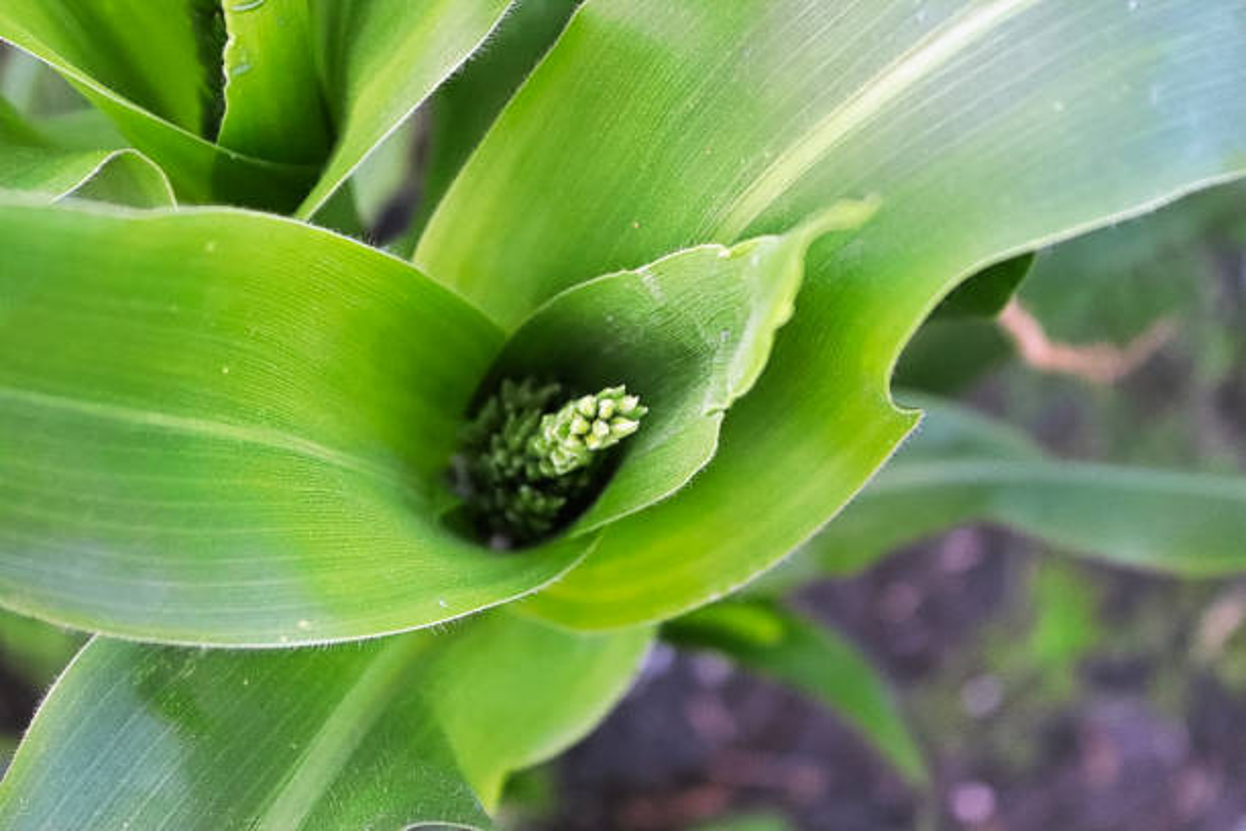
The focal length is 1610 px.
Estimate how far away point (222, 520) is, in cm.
27.9
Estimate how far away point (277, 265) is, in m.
0.274
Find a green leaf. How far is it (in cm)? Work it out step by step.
Location: (672, 349)
Endpoints: (575, 528), (864, 202)
Apparent size = sqrt((864 - 575)^2 + (528 - 202)^2) = 436 px
Actual size: about 7.9 cm
Depth = focal length * actual size / apparent size = 1610 * 7.9 / 436 = 29.2 cm
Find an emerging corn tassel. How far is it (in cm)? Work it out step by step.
Location: (538, 455)
Endpoints: (471, 510), (624, 388)
Apparent size = sqrt((624 - 471)^2 + (510 - 388)^2) = 196 px
Actual size: about 4.0 cm
Depth = focal length * actual size / apparent size = 1610 * 4.0 / 196 = 32.9 cm
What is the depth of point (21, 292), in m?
0.251
